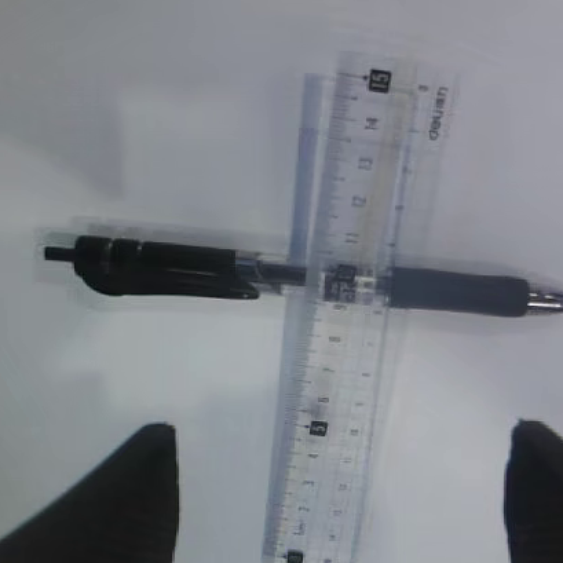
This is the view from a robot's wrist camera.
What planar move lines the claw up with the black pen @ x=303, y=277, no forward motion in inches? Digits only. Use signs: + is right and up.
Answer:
[-0.4, 0.4]
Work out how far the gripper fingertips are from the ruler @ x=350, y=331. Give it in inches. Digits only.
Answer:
3.0
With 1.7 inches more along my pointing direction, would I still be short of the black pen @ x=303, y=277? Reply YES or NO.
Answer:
YES.
